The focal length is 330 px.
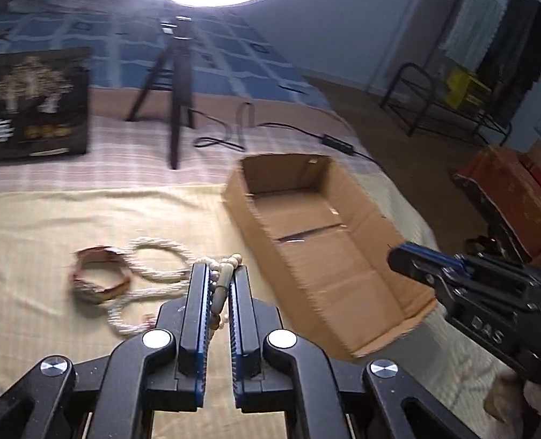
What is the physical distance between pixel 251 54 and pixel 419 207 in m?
0.91

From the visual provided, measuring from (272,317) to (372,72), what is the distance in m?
2.36

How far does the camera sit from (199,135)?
0.51 m

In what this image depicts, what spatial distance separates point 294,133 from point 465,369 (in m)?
0.51

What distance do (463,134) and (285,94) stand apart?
95.94 inches

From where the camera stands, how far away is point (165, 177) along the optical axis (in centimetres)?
41.4

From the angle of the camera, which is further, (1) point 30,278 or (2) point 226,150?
(2) point 226,150

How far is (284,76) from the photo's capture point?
88.4 cm

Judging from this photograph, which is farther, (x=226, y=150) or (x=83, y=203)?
(x=226, y=150)

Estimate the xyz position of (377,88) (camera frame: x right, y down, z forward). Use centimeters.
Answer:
(80.9, -92.6, 219.4)

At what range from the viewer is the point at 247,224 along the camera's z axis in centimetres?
35.9

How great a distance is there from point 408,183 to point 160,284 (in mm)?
1363

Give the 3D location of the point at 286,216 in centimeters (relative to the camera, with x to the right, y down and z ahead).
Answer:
(2.1, -0.4, 43.3)

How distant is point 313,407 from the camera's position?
0.06 meters

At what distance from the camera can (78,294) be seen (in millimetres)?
265

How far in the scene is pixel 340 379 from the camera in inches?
3.02

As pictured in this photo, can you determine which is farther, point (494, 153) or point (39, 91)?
point (494, 153)

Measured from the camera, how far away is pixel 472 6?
1403 mm

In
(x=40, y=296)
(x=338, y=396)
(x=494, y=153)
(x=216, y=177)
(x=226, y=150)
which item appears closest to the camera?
(x=338, y=396)

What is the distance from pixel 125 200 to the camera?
1.170ft

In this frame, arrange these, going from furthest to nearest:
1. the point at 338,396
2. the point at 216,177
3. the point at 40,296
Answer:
the point at 216,177
the point at 40,296
the point at 338,396

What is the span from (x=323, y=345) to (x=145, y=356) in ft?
0.79

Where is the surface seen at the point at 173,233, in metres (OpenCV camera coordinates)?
(-0.106, 0.016, 0.356)
